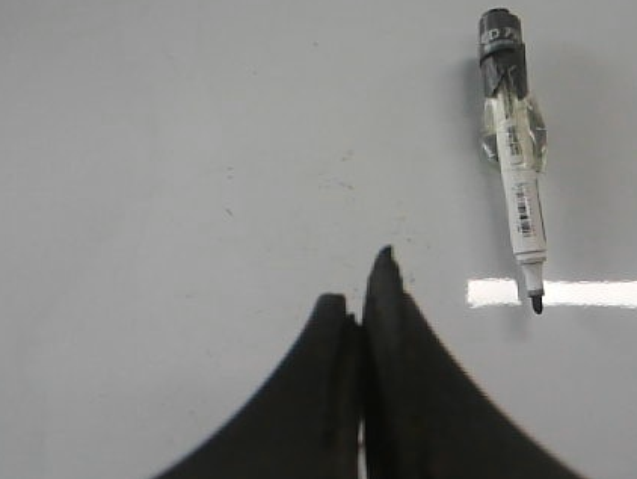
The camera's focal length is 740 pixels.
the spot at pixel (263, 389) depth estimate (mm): 93
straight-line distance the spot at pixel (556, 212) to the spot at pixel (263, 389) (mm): 273
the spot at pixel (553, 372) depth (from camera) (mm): 330
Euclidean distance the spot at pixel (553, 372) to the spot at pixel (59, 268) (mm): 234
